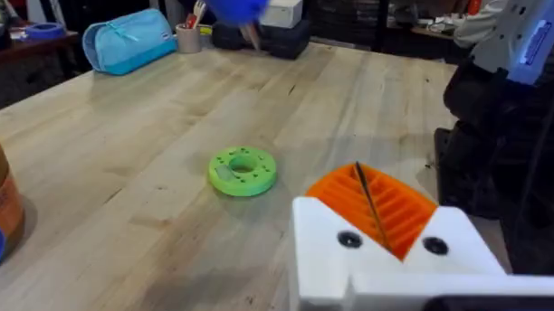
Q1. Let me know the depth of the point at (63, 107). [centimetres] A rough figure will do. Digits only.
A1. 58

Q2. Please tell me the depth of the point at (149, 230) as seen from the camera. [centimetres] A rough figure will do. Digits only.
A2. 36

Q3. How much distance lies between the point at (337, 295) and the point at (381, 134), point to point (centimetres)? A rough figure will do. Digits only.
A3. 49

